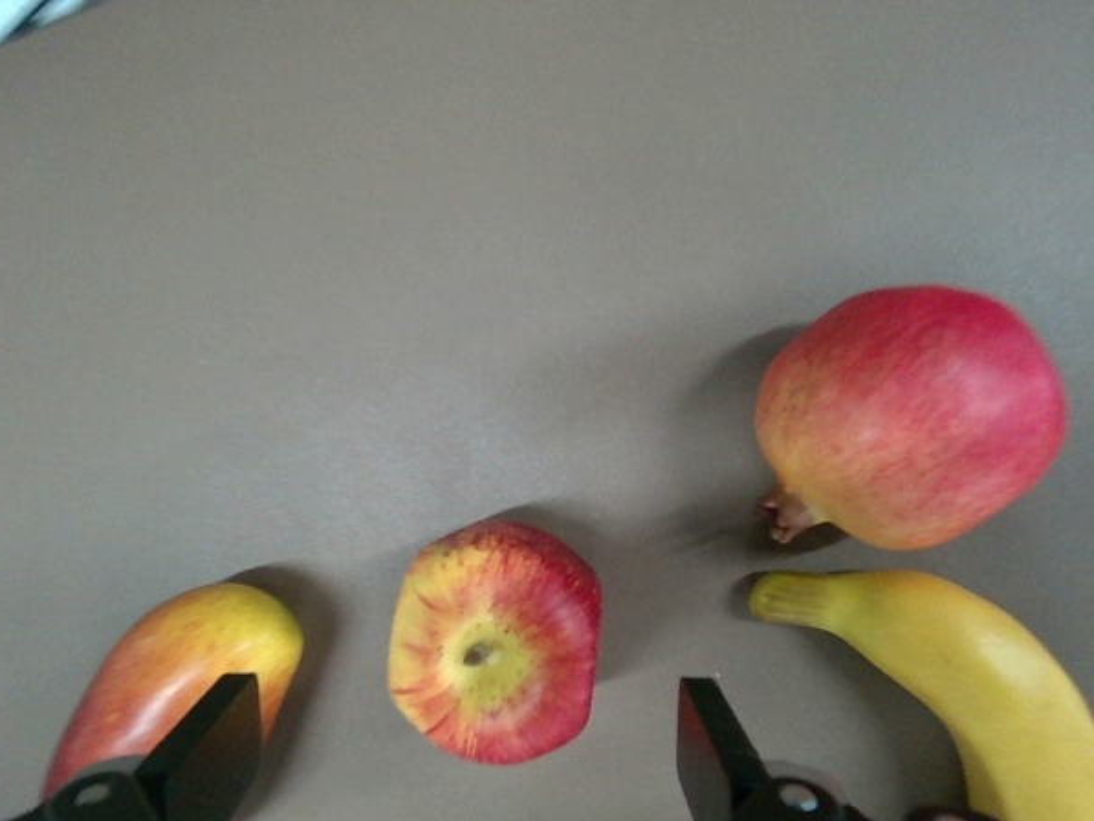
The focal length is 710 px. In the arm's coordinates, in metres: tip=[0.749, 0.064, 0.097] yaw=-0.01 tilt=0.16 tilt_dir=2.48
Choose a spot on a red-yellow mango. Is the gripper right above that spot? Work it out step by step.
Red-yellow mango: at (169, 680)
Spot straight below the gripper: (494, 667)
Offset right in the picture ≈ -0.110 m
Offset up in the picture ≈ -0.011 m
Picture right, in the arm's axes = (cos(yaw), sin(yaw)) = (cos(-0.01), sin(-0.01)) = (1.000, -0.010)
Picture up, in the arm's axes = (-sin(yaw), cos(yaw)) = (0.010, 1.000)
Move = offset right × picture right + offset up × picture up = -0.110 × (1.000, -0.010) + (-0.011) × (0.010, 1.000) = (-0.110, -0.010) m
Target = tip + move = (0.749, 0.064) + (-0.110, -0.010) = (0.639, 0.054) m
Length of the move = √((-0.110)² + (-0.010)²) = 0.110 m
Lined up (within 0.02 m)? 0.110 ≥ 0.02, so no
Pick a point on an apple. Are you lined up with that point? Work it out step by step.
Apple: at (493, 638)
Spot straight below the gripper: (494, 667)
Offset right in the picture ≈ 0.000 m
Offset up in the picture ≈ 0.008 m
Picture right, in the arm's axes = (cos(yaw), sin(yaw)) = (cos(-0.01), sin(-0.01)) = (1.000, -0.010)
Picture up, in the arm's axes = (-sin(yaw), cos(yaw)) = (0.010, 1.000)
Move = offset right × picture right + offset up × picture up = 0.000 × (1.000, -0.010) + 0.008 × (0.010, 1.000) = (0.000, 0.008) m
Target = tip + move = (0.749, 0.064) + (0.000, 0.008) = (0.749, 0.072) m
Length of the move = √(0.000² + 0.008²) = 0.008 m
Lined up (within 0.02 m)? 0.008 < 0.02, so yes
